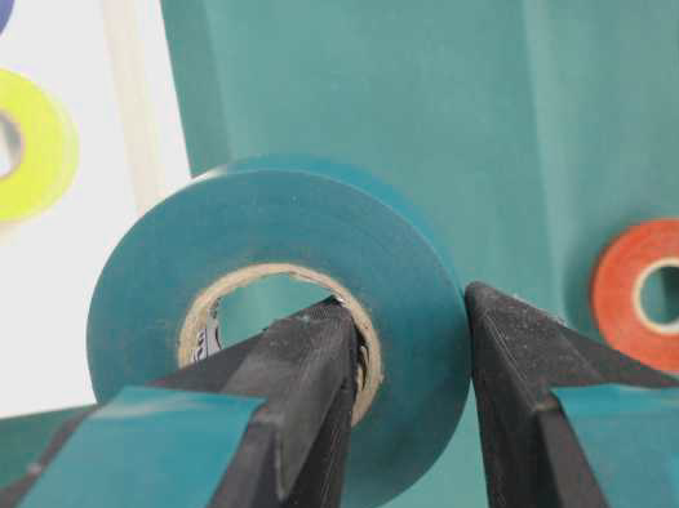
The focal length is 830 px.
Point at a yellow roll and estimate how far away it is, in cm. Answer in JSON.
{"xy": [41, 172], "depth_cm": 40.4}
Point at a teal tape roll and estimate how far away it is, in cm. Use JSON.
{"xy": [323, 217], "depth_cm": 14.2}
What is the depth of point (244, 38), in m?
0.420
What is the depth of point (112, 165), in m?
0.424
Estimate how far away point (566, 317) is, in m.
0.422
